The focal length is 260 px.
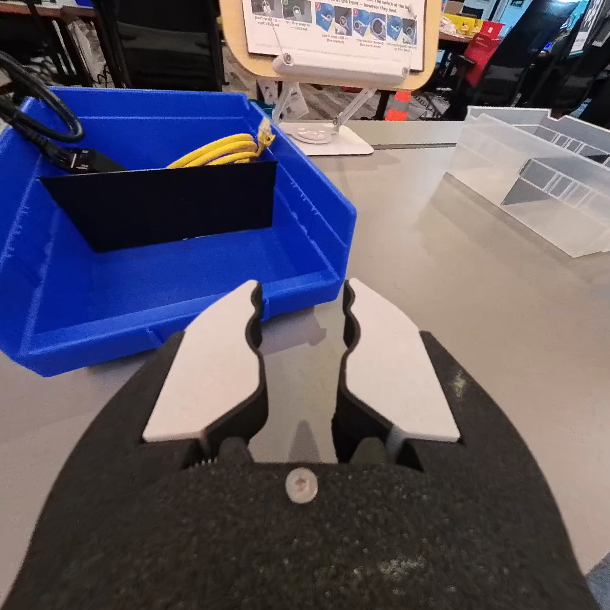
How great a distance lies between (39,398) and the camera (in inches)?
6.94

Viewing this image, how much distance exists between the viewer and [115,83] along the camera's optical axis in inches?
70.16

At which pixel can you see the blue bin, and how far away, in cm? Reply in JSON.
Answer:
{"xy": [297, 304], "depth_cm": 20.7}

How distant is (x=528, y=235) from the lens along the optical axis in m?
0.387

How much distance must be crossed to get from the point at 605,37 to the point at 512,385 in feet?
11.958

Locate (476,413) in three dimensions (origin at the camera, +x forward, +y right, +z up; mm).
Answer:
(66, 43, -27)

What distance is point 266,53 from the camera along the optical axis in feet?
1.147

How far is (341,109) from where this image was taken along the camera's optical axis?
125.22 inches

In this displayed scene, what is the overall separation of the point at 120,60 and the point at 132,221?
5.415ft

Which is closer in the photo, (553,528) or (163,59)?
(553,528)

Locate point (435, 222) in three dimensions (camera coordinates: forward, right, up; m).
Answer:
(0.381, 0.190, 0.119)

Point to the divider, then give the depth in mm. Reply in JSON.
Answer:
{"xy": [168, 205], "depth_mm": 255}

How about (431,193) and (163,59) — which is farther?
(163,59)

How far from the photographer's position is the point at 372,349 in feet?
0.277

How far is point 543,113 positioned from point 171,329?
0.732 metres

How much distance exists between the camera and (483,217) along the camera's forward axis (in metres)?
0.408

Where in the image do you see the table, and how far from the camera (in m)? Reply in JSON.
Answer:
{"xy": [468, 293], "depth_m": 0.290}

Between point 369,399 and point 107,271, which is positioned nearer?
point 369,399

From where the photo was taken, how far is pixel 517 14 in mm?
4337

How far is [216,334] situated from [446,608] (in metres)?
0.080
